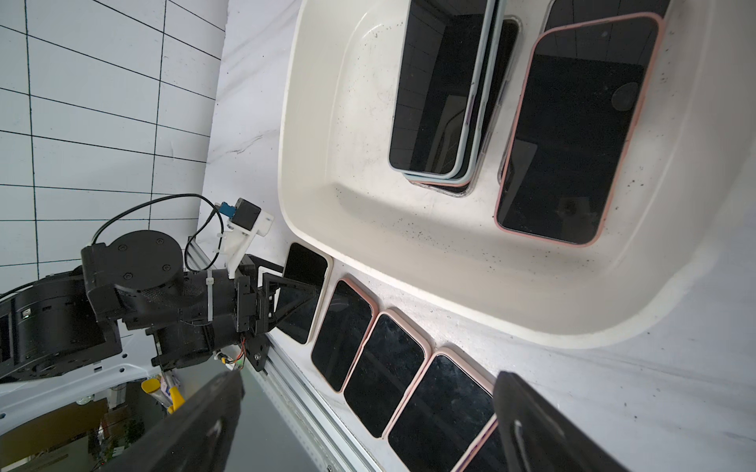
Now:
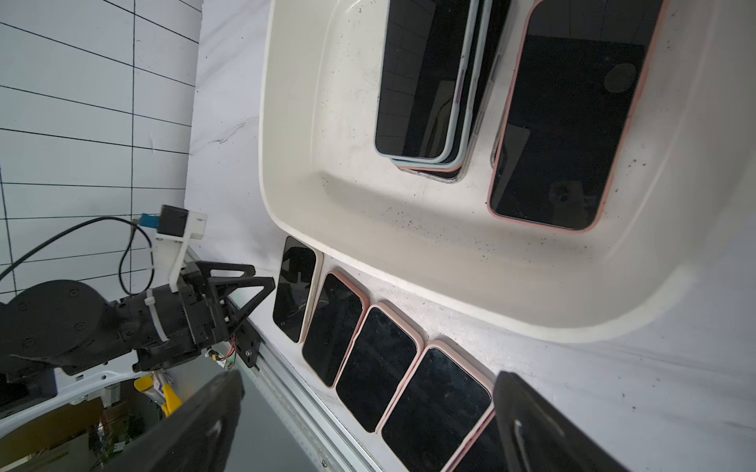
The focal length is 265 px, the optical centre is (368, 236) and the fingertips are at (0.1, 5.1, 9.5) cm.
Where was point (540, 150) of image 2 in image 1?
[545, 168]
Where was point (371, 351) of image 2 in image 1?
[380, 356]
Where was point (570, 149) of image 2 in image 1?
[573, 167]
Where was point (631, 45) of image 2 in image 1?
[635, 67]
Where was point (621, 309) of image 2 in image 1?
[619, 318]
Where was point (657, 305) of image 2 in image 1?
[652, 314]
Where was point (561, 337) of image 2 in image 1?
[563, 344]
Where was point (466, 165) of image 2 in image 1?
[474, 181]
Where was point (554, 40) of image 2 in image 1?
[561, 62]
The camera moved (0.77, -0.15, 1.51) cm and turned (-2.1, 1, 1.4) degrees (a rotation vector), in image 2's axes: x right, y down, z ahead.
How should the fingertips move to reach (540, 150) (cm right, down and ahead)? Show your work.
In image 1: (545, 168)
Lens distortion: small
Corrected for the turn = (545, 168) rotated by (2.1, -1, -1.4) degrees = (538, 154)
Parallax in y = 154 - 150 = 4 px, too small to triangulate
Depth ≈ 20.5 cm
Right of the camera ≈ 13.3 cm
Down from the camera ≈ -6.3 cm
From the fingertips = (right, down, depth) - fingertips = (13.3, -6.3, 20.5) - (0.1, 5.1, 9.5) = (13.2, -11.4, 11.0) cm
Between the fingers? no
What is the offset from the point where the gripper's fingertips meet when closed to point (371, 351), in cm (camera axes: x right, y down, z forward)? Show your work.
In image 1: (380, 356)
Lens distortion: small
Corrected for the turn = (380, 356) rotated by (2.1, -1, -1.4) degrees = (378, 344)
Parallax in x = 378 - 371 = 7 px, too small to triangulate
Depth ≈ 32.1 cm
Right of the camera ≈ 0.4 cm
Down from the camera ≈ 13.0 cm
From the fingertips = (right, down, depth) - fingertips = (0.4, 13.0, 32.1) - (0.1, 5.1, 9.5) = (0.3, 7.9, 22.6) cm
Between the fingers? no
